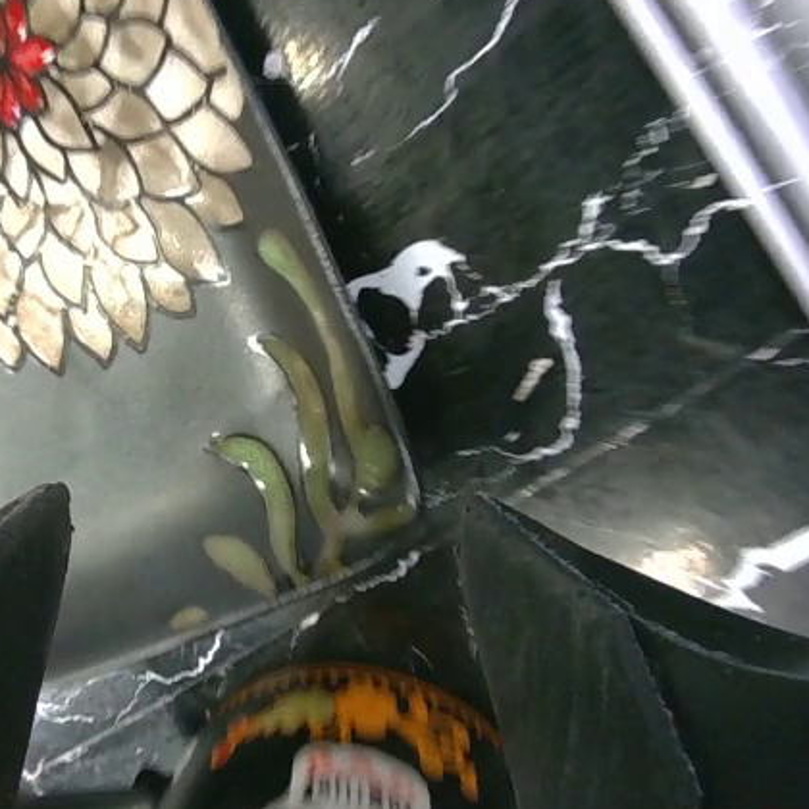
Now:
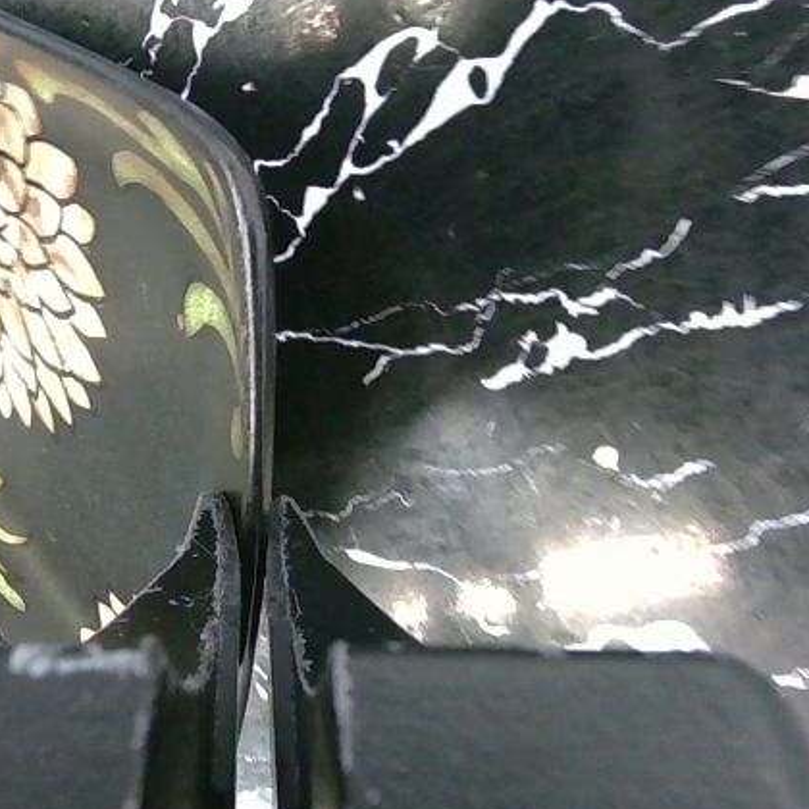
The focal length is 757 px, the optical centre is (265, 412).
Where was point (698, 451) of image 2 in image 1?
[359, 14]
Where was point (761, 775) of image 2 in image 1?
on the gripper
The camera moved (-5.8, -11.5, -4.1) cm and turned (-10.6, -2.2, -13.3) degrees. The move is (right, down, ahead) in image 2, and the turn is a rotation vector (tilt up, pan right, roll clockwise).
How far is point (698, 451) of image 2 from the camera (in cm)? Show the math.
Match in image 1: (359, 14)
Lens distortion: small
Without the rotation = (359, 14) rotated by (10.6, 2.2, 13.3) degrees = (521, -147)
Shift in y = -147 - 451 = -598 px
Pixels from centre = -147 - 412 = -559 px
Depth = (focal length × move down - pixels from centre × move ahead) / shift = (757 × (-11.5) - (-559) × (-4.1)) / (-598) = (-8705.5 - 2291.9) / (-598) = -10997.4 / (-598) = 18.4 cm
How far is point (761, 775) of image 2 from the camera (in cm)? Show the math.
Match in image 1: it moves with the camera, so can't triangulate
Depth by eye ≈ 3.0 cm
